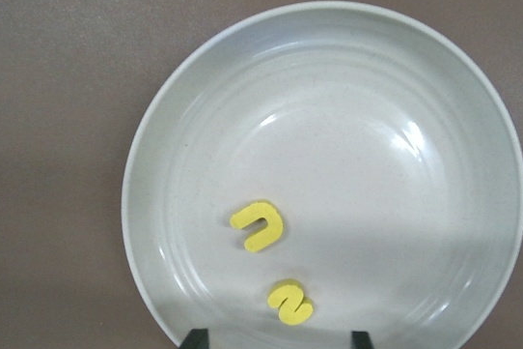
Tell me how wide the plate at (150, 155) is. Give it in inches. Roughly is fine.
8
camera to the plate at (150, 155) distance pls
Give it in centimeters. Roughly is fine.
17
